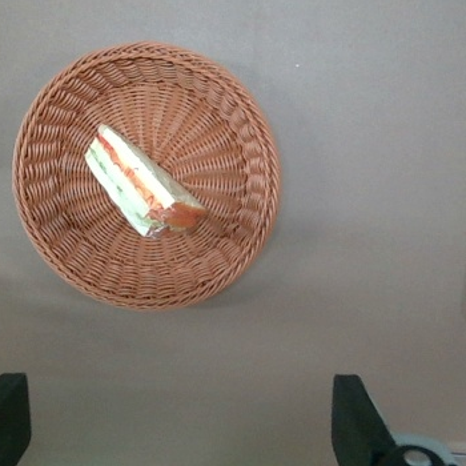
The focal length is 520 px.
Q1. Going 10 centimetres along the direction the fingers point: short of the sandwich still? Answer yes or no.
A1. yes

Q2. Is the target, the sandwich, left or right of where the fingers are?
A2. left

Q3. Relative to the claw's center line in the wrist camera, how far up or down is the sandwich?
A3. up 2.7 centimetres

